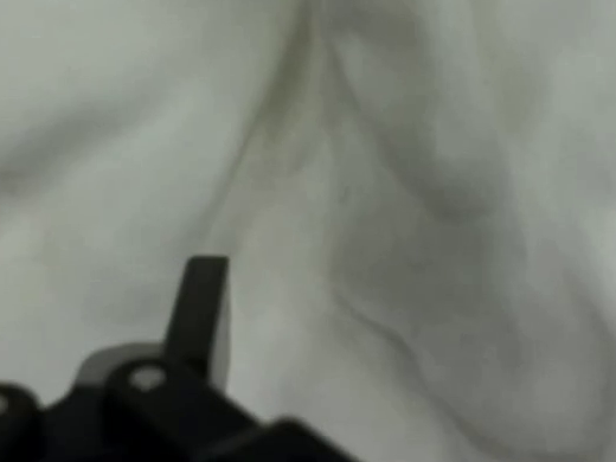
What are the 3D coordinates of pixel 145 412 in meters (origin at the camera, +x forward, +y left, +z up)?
(0.107, 0.020, -0.022)

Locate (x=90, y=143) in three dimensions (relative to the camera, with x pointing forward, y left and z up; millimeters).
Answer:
(192, 48, 19)

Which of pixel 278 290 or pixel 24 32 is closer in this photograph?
pixel 24 32

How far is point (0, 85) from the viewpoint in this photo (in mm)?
184

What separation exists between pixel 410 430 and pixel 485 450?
0.063 ft

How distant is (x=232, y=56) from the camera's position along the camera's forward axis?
186 millimetres

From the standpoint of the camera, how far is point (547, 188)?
0.195m

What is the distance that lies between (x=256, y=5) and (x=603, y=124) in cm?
8.0

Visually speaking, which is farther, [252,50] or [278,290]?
[278,290]

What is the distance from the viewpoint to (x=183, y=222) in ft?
0.663

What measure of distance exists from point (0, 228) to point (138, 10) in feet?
0.188

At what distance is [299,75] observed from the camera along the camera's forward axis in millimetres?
187

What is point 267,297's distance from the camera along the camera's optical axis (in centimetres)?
21.1

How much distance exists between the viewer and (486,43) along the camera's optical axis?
7.22 inches

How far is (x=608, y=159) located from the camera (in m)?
0.194

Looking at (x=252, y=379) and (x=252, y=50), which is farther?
(x=252, y=379)

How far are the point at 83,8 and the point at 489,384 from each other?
0.126 meters

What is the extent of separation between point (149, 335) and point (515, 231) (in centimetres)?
9.0

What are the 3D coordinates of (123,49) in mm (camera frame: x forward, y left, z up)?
(186, 40, 39)

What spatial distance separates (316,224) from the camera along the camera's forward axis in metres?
0.202

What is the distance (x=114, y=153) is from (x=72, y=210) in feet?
0.053
